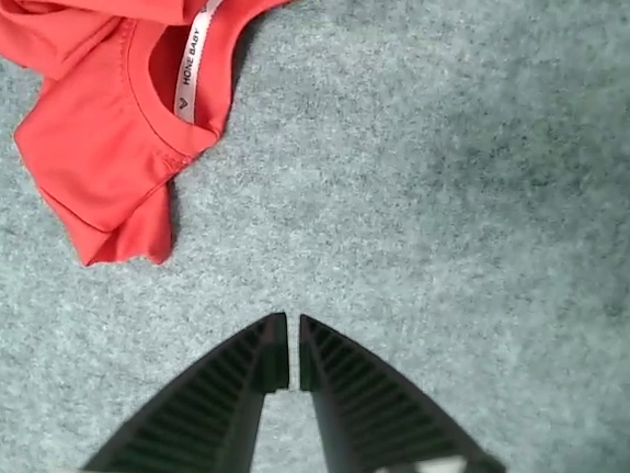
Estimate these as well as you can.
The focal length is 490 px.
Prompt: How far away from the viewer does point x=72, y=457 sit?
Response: 27.4 centimetres

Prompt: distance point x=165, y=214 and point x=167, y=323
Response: 5.8 centimetres

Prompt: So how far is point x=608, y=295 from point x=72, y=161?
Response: 24.9 centimetres

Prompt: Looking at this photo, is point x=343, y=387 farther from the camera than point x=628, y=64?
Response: no

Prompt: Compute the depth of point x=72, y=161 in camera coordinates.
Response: 23.0 centimetres

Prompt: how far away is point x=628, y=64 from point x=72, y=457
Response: 33.6 centimetres

